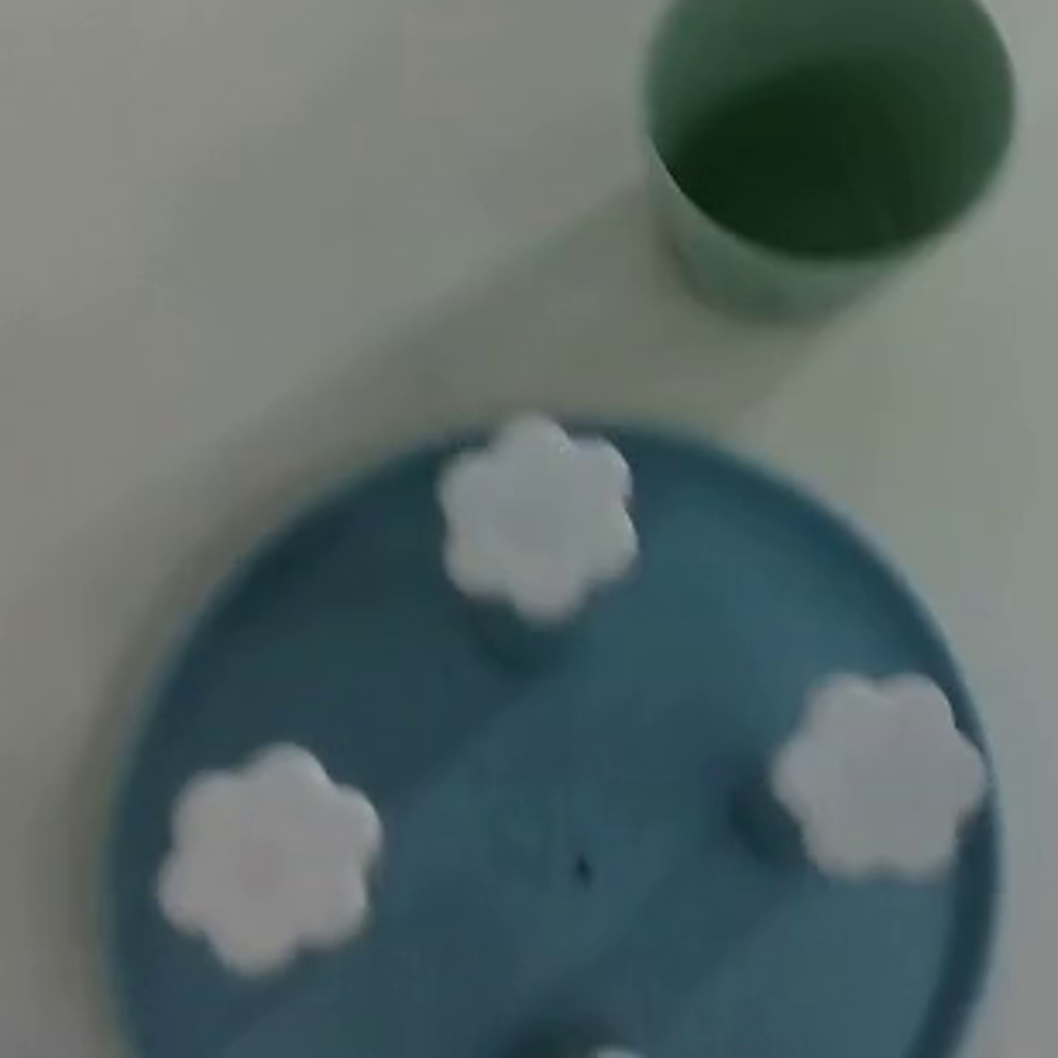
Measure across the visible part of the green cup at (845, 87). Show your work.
Actual span ≈ 8.0 cm
Edges: (660, 211), (974, 1)
Span in the image = √((974 - 660)² + (211 - 1)²) = 378 px
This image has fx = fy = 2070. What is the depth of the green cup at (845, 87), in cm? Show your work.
Depth = focal length × actual span / span in the image = 2070 × 8.0 / 378 = 43.8 cm
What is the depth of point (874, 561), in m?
0.488
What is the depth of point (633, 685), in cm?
47.9
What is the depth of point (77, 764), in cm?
47.3
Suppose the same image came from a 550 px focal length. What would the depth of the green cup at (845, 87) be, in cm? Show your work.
Depth = focal length × actual span / span in the image = 550 × 8.0 / 378 = 11.6 cm
